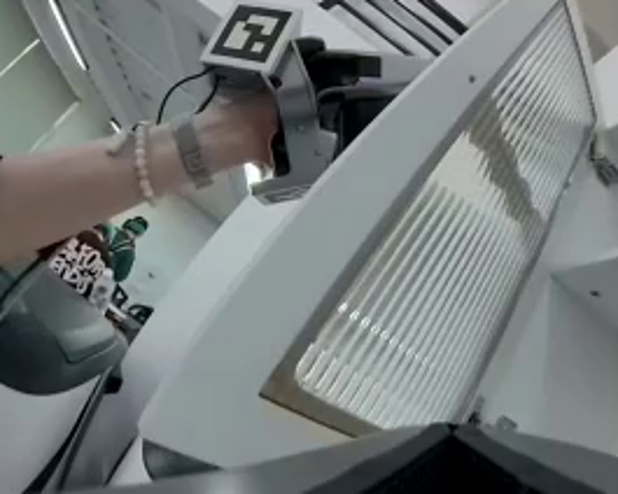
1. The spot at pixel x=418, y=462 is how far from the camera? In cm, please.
approximately 7.8 centimetres
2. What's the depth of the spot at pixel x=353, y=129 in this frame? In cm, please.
approximately 28.9 centimetres
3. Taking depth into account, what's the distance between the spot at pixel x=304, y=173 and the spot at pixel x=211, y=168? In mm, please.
approximately 84 millimetres
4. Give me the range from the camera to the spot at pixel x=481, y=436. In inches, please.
approximately 3.2 inches
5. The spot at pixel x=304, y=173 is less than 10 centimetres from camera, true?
no
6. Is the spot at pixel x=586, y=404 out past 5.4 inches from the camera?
yes
